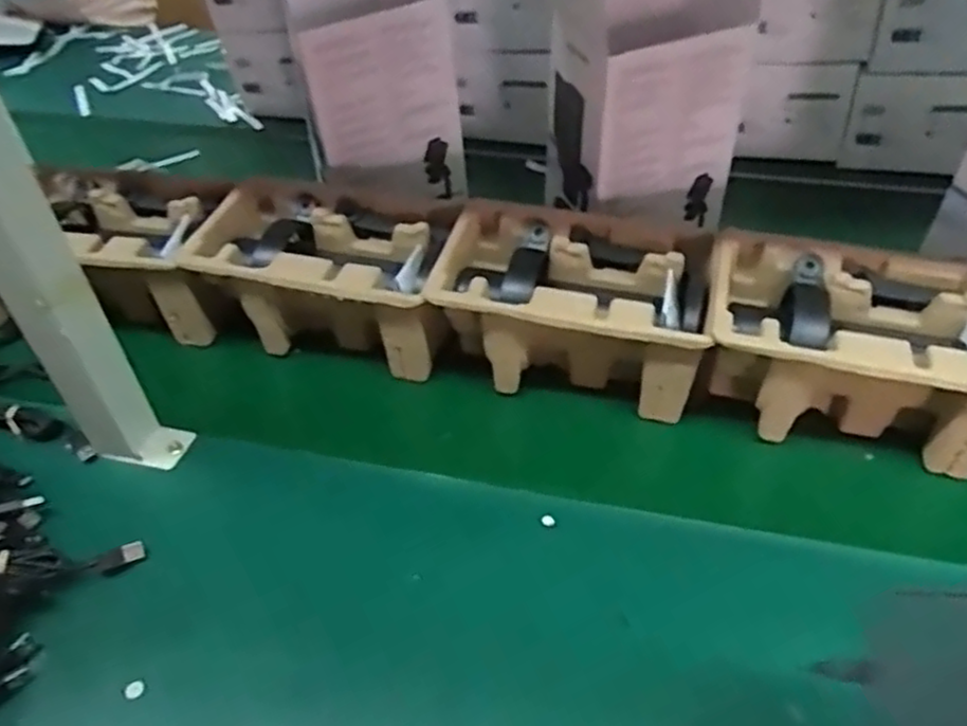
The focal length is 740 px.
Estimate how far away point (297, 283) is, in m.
0.634
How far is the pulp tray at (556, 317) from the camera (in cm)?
64.1
